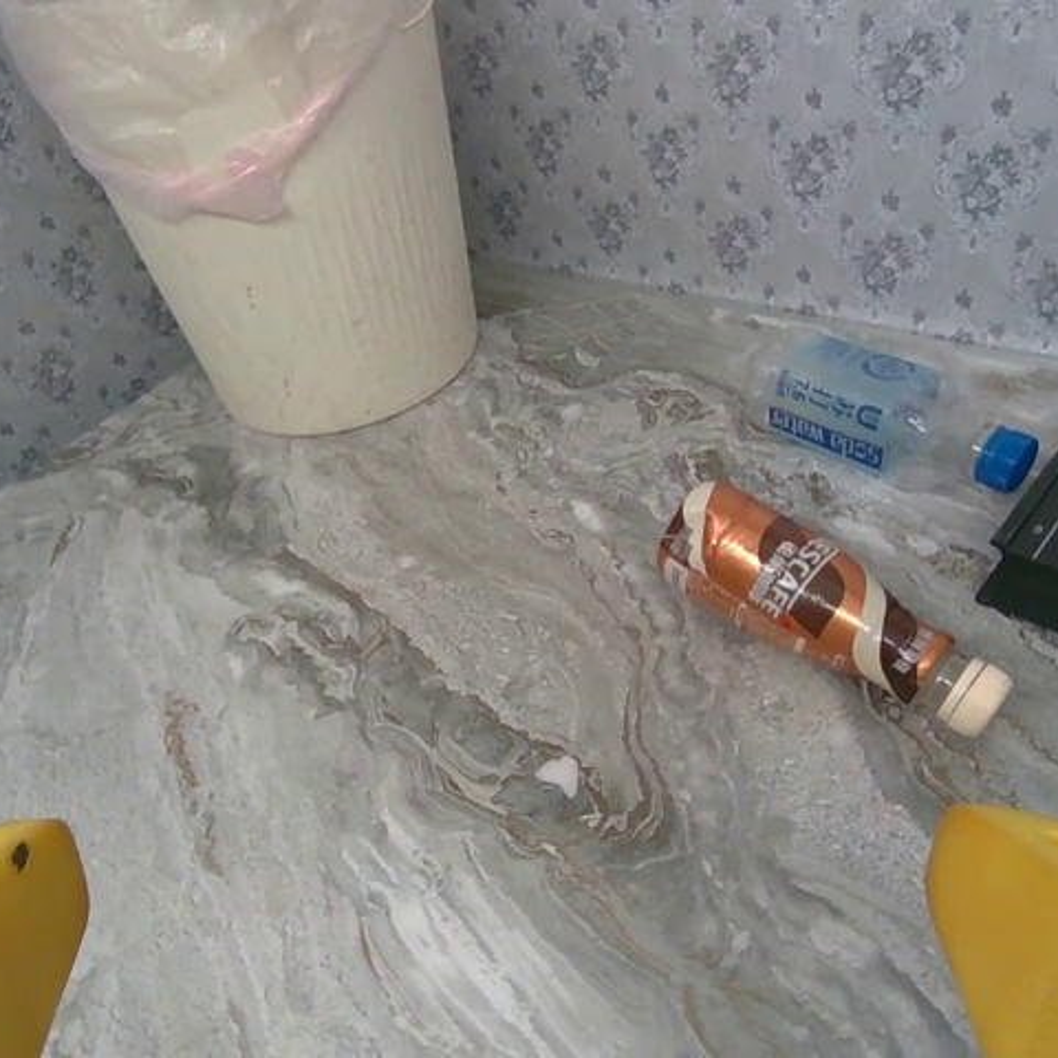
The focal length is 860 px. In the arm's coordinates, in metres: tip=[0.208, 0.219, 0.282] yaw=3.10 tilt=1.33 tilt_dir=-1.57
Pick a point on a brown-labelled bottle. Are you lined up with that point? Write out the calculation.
Brown-labelled bottle: pixel (807, 591)
Going straight down, the gripper lands: below the image
Gap right in the image ≈ 0.103 m
Gap up in the image ≈ 0.232 m
Image right, in the arm's axes = (cos(yaw), sin(yaw)) = (cos(3.10), sin(3.10)) = (-0.999, 0.042)
Image up, in the arm's axes = (-sin(yaw), cos(yaw)) = (-0.042, -0.999)
Move = gap right * image right + gap up * image up = 0.103 * (-0.999, 0.042) + 0.232 * (-0.042, -0.999) = (-0.113, -0.227) m
New position = tip + move = (0.208, 0.219) + (-0.113, -0.227) = (0.095, -0.008) m
Length of the move = sqrt((-0.113)^2 + (-0.227)^2) = 0.254 m
Lined up (within 0.02 m)? 0.254 >= 0.02, so no
